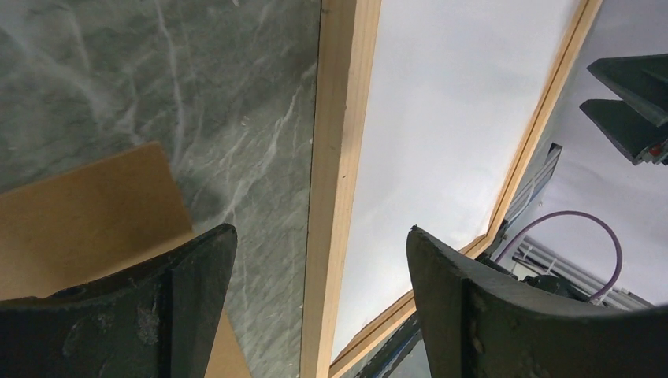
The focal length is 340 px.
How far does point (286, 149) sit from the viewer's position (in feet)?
0.548

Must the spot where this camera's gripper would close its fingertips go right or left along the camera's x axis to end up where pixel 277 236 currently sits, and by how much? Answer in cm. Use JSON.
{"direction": "left", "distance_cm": 2.5}

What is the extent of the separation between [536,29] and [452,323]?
12.77 inches

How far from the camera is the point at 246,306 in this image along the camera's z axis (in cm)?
20.4

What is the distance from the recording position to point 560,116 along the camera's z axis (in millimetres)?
552

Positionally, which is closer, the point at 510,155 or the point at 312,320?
the point at 312,320

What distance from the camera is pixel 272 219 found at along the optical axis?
0.183m

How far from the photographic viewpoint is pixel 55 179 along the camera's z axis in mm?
106

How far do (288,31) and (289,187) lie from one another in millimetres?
76

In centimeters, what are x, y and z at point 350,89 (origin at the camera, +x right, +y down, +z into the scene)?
(0.8, -4.5, 14.9)

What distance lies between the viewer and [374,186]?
24.0 cm

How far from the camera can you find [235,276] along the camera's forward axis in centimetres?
18.5

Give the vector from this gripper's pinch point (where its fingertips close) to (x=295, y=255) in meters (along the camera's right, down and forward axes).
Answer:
(-0.017, 0.023, 0.064)

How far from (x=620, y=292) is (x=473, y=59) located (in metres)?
0.699

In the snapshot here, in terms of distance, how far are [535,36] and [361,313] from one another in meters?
0.309

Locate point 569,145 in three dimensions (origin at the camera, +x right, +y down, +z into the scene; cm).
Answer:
(42.1, -8.2, 60.0)

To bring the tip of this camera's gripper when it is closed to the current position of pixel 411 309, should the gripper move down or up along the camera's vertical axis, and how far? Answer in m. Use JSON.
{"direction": "down", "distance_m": 0.119}

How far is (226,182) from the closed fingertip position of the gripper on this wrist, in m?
0.047

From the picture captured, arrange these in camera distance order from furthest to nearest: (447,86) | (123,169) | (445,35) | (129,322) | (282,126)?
(447,86) → (445,35) → (282,126) → (123,169) → (129,322)

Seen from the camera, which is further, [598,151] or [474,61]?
[598,151]

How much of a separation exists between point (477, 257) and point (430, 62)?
15.62 inches

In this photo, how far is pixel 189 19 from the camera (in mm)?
112

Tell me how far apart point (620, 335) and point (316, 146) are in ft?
0.483

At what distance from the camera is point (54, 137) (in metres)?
0.101

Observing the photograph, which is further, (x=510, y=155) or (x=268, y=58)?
(x=510, y=155)

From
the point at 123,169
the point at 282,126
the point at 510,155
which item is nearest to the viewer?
the point at 123,169

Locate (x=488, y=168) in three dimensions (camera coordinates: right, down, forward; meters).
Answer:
(0.181, -0.027, 0.396)
